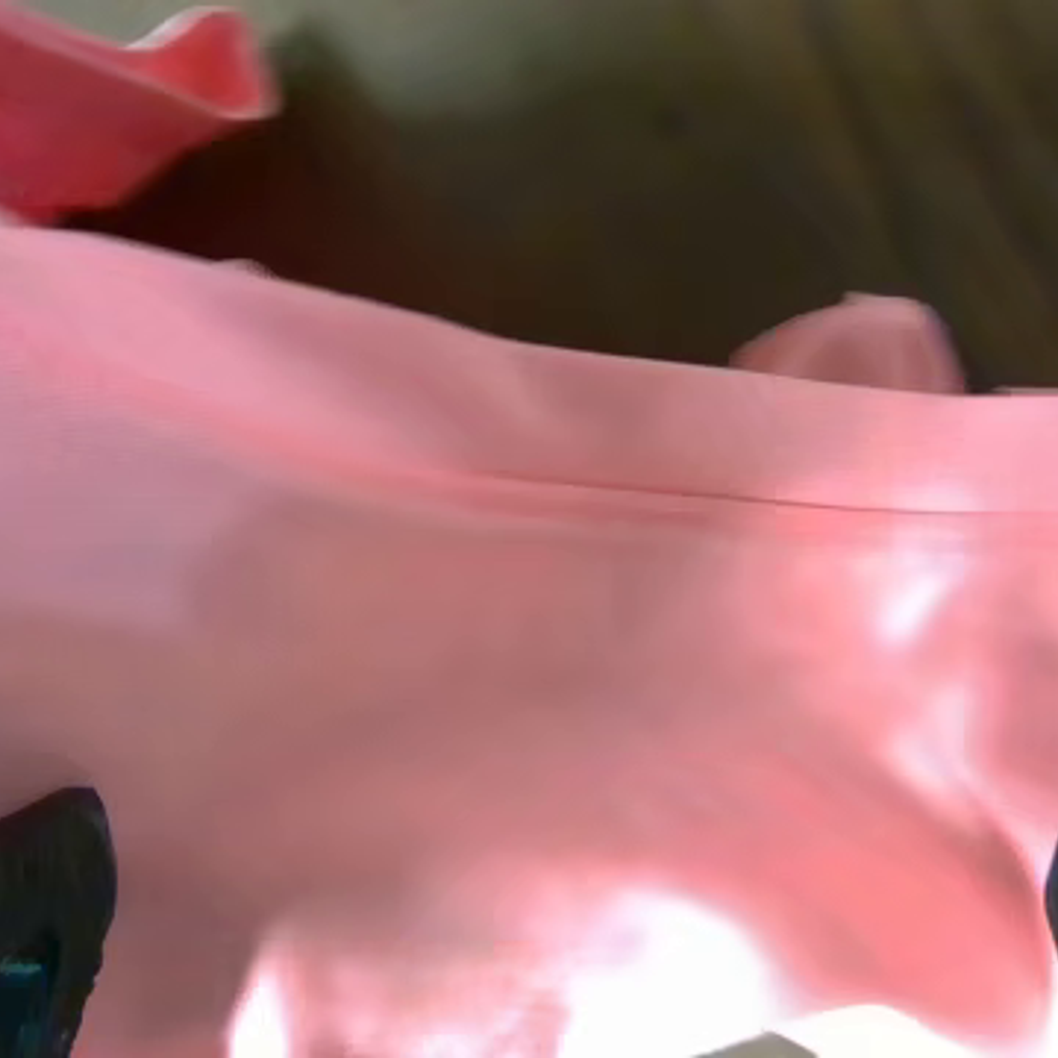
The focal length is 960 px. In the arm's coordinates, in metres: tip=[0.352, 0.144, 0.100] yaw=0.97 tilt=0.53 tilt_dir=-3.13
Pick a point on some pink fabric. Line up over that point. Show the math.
Pink fabric: at (592, 677)
Where the gripper would land: (717, 726)
Error right in the image ≈ -0.021 m
Error up in the image ≈ 0.008 m
Image right, in the arm's axes = (cos(yaw), sin(yaw)) = (cos(0.97), sin(0.97)) = (0.565, 0.825)
Image up, in the arm's axes = (-sin(yaw), cos(yaw)) = (-0.825, 0.565)
Move = error right · image right + error up · image up = -0.021 · (0.565, 0.825) + 0.008 · (-0.825, 0.565) = (-0.018, -0.013) m
Goal = tip + move = (0.352, 0.144) + (-0.018, -0.013) = (0.334, 0.131) m
Distance to move = √((-0.018)² + (-0.013)²) = 0.022 m
Lined up before the move (within 0.02 m)? 0.022 ≥ 0.02, so no
